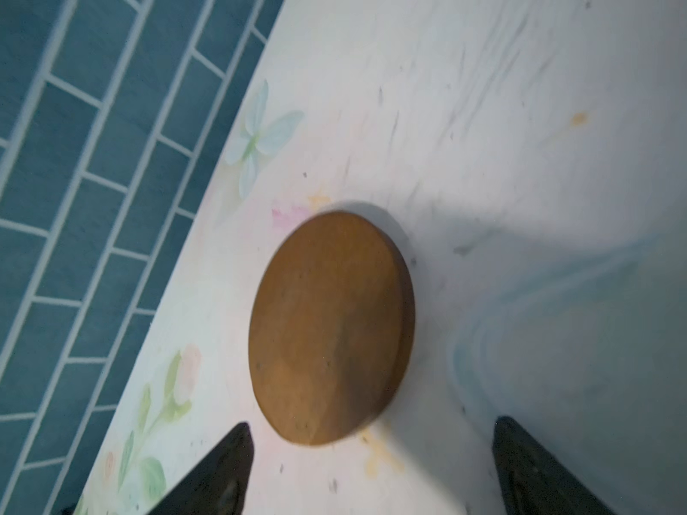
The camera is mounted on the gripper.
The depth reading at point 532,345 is 91 millimeters.
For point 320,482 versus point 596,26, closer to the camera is point 596,26.
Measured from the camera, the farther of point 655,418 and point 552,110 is point 552,110.
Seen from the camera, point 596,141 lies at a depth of 95 millimeters.
